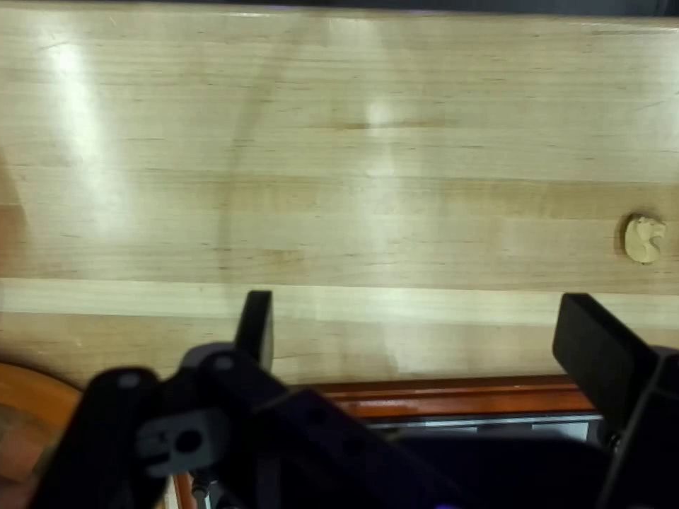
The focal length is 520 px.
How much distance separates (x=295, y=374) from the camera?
1.286 ft

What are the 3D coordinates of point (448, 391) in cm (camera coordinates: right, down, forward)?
(7.9, 10.0, 38.3)

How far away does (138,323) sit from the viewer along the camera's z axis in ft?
1.236

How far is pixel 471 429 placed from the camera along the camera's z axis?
1.247 ft

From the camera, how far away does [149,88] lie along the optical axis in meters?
0.326

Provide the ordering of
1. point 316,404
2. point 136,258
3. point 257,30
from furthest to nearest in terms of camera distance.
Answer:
point 136,258
point 257,30
point 316,404

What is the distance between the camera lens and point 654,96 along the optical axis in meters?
0.339

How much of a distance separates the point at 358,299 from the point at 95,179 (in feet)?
0.652

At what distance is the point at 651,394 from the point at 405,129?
0.264 metres

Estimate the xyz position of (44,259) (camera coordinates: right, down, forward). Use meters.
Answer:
(-0.209, 0.004, 0.360)

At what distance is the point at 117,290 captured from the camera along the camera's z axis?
369 millimetres

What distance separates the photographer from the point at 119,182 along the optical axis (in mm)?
344

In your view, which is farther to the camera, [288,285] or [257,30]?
[288,285]

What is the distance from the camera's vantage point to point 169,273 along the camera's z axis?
0.366 m

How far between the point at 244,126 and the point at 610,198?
0.251m

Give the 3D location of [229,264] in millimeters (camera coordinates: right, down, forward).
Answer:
(-78, 7, 365)

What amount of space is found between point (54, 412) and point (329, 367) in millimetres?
194

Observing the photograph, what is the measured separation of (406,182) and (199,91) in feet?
0.483

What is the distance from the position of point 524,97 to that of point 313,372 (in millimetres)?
241

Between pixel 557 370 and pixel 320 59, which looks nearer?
pixel 320 59

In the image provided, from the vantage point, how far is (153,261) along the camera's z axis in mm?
363

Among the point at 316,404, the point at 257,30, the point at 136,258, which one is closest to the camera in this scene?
the point at 316,404

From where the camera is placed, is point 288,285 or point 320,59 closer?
point 320,59
